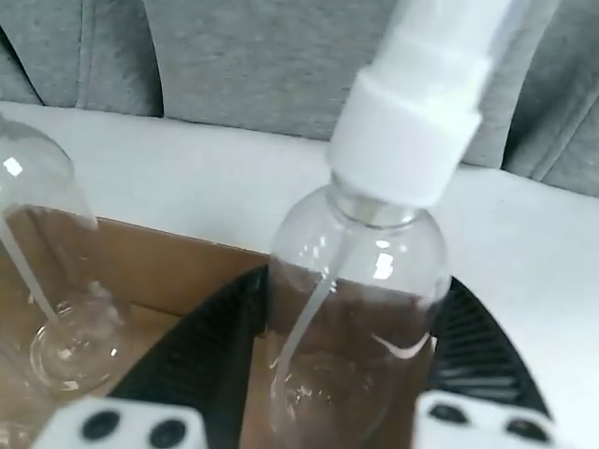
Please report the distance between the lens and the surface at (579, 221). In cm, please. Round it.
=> 26 cm
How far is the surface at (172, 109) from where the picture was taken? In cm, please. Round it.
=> 29 cm
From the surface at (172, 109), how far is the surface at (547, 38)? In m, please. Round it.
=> 0.22 m
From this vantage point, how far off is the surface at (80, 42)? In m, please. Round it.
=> 0.26 m
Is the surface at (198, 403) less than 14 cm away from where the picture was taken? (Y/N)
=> Y
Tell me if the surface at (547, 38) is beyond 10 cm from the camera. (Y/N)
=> Y
